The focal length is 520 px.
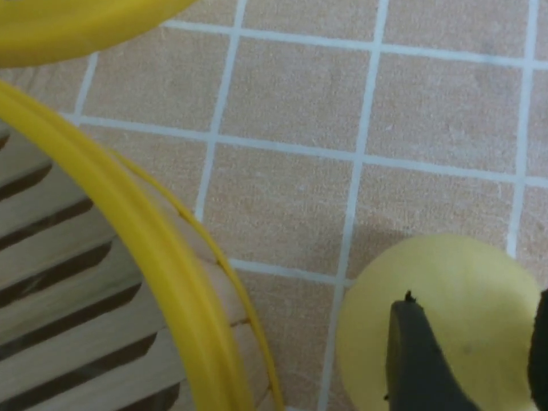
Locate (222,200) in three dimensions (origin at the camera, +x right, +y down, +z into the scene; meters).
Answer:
(-0.017, -0.002, 0.173)

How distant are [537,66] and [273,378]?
0.439 ft

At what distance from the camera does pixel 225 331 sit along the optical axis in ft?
0.31

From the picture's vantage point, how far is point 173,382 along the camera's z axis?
0.420 feet

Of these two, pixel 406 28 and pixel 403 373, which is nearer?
pixel 403 373

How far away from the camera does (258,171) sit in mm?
174

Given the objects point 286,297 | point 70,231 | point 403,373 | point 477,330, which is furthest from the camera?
point 286,297

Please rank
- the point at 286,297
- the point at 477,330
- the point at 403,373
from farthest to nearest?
1. the point at 286,297
2. the point at 477,330
3. the point at 403,373

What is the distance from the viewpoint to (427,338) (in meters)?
0.10

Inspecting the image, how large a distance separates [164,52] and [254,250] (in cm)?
7.9

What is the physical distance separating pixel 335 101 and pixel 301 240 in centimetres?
4.9

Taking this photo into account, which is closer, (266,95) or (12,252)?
(12,252)

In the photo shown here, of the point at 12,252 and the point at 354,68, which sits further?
the point at 354,68

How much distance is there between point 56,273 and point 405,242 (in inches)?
3.72

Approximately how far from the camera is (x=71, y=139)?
0.10 meters

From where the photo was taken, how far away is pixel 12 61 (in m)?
0.18

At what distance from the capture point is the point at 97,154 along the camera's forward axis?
0.10m

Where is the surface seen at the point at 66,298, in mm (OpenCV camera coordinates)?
(-55, 25, 138)

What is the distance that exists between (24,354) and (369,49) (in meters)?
0.14

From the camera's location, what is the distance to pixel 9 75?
0.621 ft

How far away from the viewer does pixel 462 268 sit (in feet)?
0.42

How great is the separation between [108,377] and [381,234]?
9.1 centimetres

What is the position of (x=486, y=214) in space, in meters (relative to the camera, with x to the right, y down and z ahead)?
(0.068, 0.003, 0.166)
